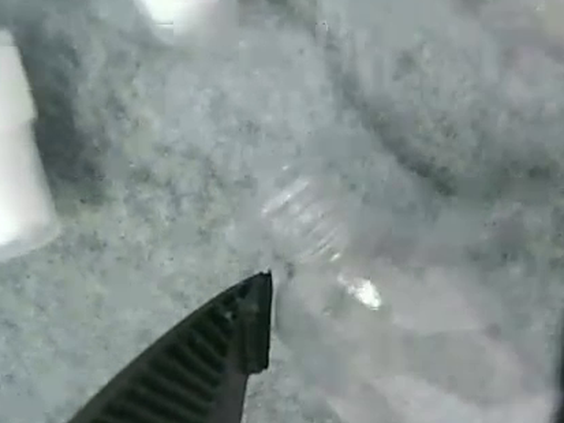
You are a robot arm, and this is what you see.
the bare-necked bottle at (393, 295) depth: 0.140 m
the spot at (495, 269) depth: 0.136 m
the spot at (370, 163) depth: 0.129 m
